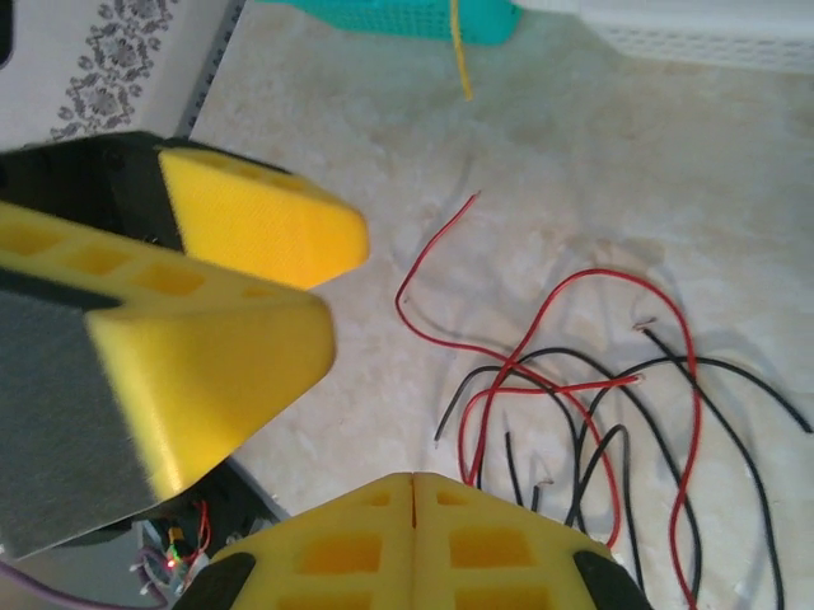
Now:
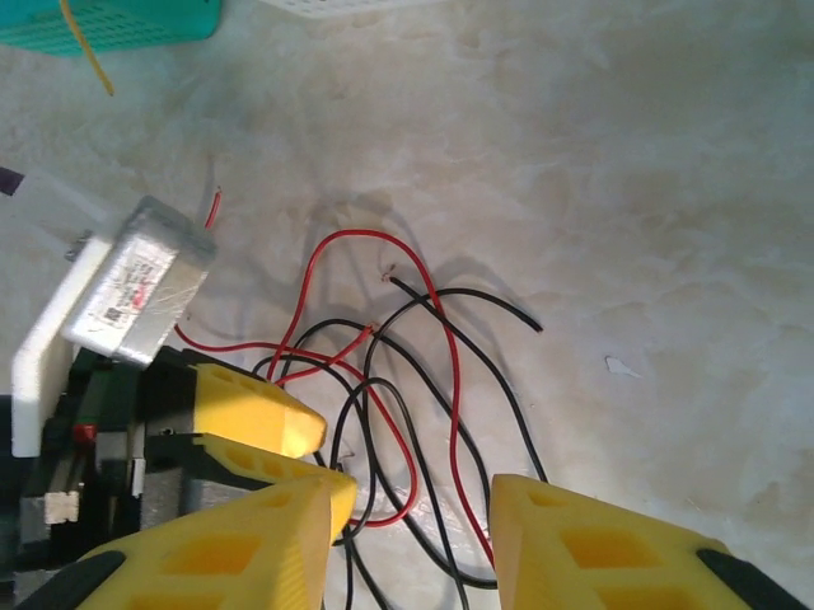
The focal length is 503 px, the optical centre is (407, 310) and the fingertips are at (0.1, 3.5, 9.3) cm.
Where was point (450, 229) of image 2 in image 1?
[726, 301]
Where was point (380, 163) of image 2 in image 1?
[661, 214]
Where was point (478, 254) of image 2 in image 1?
[754, 335]
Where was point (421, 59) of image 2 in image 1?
[738, 123]
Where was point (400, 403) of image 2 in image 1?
[626, 452]
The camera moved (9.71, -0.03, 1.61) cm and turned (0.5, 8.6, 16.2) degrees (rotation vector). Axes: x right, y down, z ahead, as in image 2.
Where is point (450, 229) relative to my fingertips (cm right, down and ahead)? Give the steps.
Match in image 1: (726, 301)
Lens distortion: small
Corrected for the turn = (726, 301) rotated by (-0.5, -8.6, -16.2) degrees = (616, 234)
Disparity in x = 616 - 450 = 166 px
Pixels from centre = 616 - 407 = 209 px
Depth = (focal length * move right - pixels from centre * move ahead) / disparity = (503 * 9.71 - 209 * 1.61) / 166 = (4884.13 - 336.49) / 166 = 4547.64 / 166 = 27.4 cm
Right of the camera = (x - centre x) * depth / focal length = (450 - 407) * 27.4 / 503 = 2.3 cm
Down from the camera = (y - centre y) * depth / focal length = (229 - 310) * 27.4 / 503 = -4.4 cm
From the fingertips = (right, down, depth) - fingertips = (2.3, -4.4, 27.4) - (0.1, 3.5, 9.3) = (2.2, -7.9, 18.1) cm
Between the fingers? no
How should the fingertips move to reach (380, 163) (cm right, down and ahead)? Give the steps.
Match in image 1: (661, 214)
Lens distortion: small
Corrected for the turn = (661, 214) rotated by (-0.5, -8.6, -16.2) degrees = (540, 171)
Disparity in x = 540 - 380 = 160 px
Pixels from centre = 540 - 407 = 133 px
Depth = (focal length * move right - pixels from centre * move ahead) / disparity = (503 * 9.71 - 133 * 1.61) / 160 = (4884.13 - 214.13) / 160 = 4670 / 160 = 29.2 cm
Right of the camera = (x - centre x) * depth / focal length = (380 - 407) * 29.2 / 503 = -1.6 cm
Down from the camera = (y - centre y) * depth / focal length = (163 - 310) * 29.2 / 503 = -8.5 cm
From the fingertips = (right, down, depth) - fingertips = (-1.6, -8.5, 29.2) - (0.1, 3.5, 9.3) = (-1.7, -12.0, 19.9) cm
Between the fingers? no
